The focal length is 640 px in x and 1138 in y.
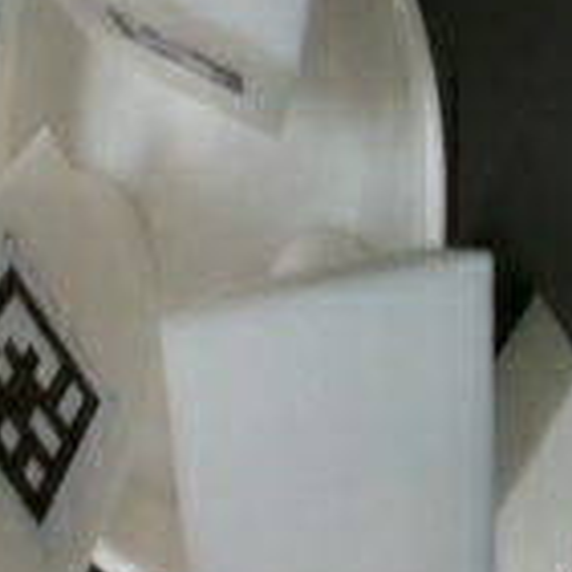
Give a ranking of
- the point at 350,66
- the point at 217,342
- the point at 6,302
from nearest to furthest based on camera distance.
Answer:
the point at 217,342
the point at 6,302
the point at 350,66

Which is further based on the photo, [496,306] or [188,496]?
[496,306]

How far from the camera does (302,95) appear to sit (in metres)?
0.159

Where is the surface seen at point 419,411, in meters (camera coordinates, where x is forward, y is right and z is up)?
(0.078, 0.017, -0.009)

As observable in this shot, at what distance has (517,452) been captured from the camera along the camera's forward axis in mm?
147

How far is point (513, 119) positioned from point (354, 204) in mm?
41

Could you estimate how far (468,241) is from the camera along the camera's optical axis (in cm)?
16.5

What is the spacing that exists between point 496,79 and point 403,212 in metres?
0.029

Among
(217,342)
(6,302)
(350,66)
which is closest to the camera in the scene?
(217,342)

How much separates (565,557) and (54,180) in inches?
4.99

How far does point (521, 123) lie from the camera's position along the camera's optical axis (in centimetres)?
16.0

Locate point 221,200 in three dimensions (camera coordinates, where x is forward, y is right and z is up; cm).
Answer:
(16.3, -1.6, 1.2)

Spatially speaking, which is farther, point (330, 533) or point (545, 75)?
point (545, 75)

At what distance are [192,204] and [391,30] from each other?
5.5 cm

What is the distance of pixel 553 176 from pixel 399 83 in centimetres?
4.4

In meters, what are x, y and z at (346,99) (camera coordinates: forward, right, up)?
(0.157, 0.015, 0.026)

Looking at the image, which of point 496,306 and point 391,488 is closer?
point 391,488

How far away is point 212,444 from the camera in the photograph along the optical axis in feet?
0.258

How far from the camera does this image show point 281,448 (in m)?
0.079

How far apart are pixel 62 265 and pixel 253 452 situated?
74 mm

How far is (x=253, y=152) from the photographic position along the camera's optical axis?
0.161 m

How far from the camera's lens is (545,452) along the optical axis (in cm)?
14.2

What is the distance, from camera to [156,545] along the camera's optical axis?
172mm
